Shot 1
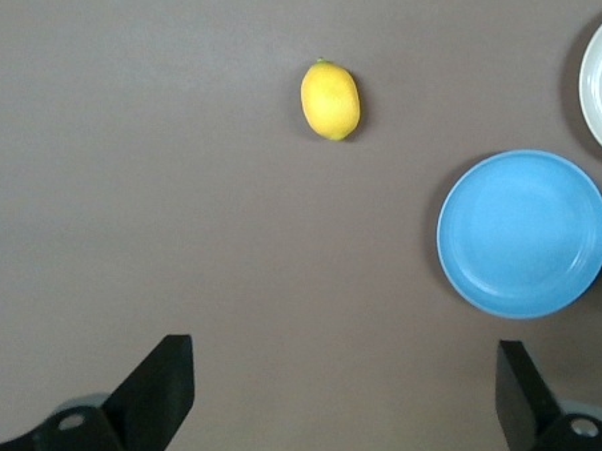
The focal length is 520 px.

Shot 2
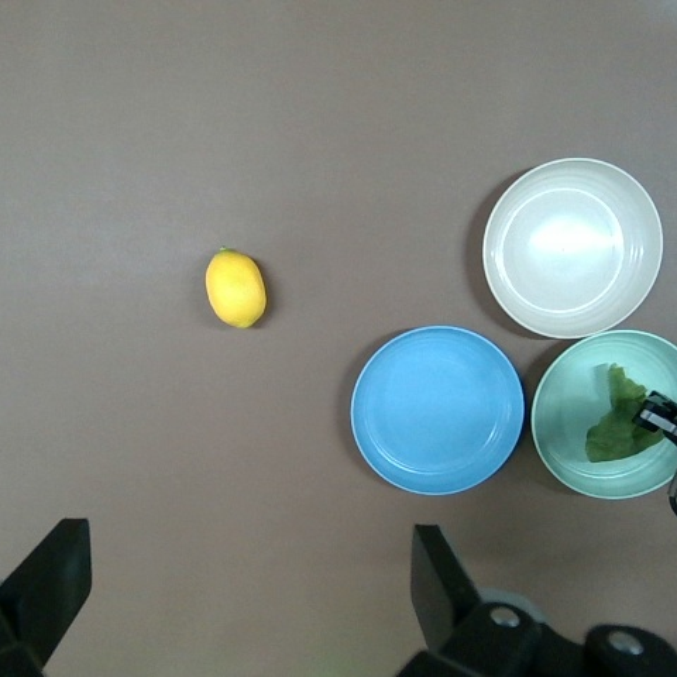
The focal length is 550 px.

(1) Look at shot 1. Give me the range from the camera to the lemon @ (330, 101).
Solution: approx. 546 mm
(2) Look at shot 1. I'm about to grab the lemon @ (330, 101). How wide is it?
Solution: approx. 63 mm
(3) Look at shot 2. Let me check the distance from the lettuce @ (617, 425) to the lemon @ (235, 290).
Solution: approx. 461 mm
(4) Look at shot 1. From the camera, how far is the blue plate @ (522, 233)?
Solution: approx. 611 mm
